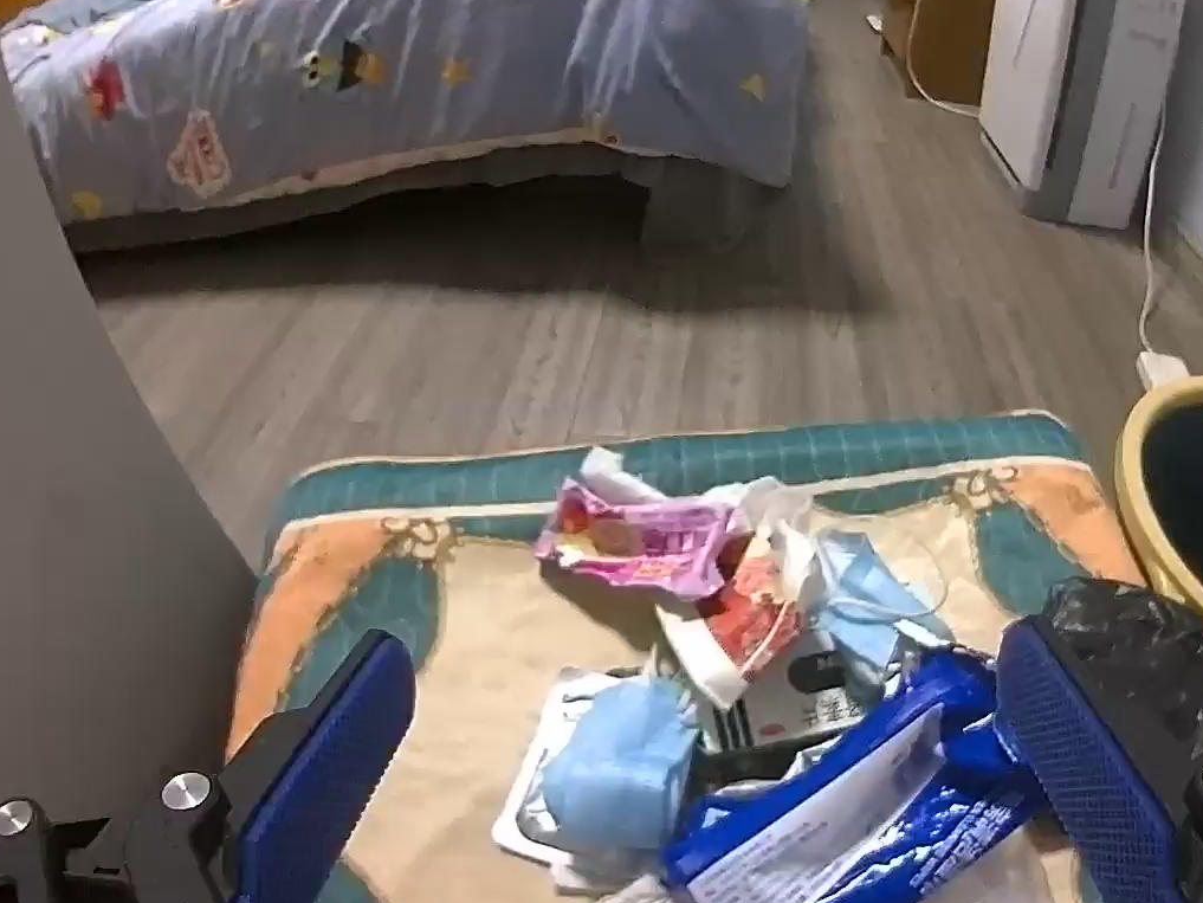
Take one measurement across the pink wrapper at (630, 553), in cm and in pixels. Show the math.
True size ≈ 4.0 cm
Edge pixels: (625, 586), (640, 504)
Size in pixels = √((640 − 625)² + (586 − 504)²) = 83 px
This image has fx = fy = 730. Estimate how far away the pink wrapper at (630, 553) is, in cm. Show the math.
Distance = focal length × true size ÷ size in pixels = 730 × 4.0 ÷ 83 = 35.2 cm
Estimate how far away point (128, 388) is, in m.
0.341
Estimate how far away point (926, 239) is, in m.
1.097
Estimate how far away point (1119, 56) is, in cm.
94.6
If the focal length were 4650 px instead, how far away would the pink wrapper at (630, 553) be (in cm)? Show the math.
Distance = focal length × true size ÷ size in pixels = 4650 × 4.0 ÷ 83 = 224.1 cm
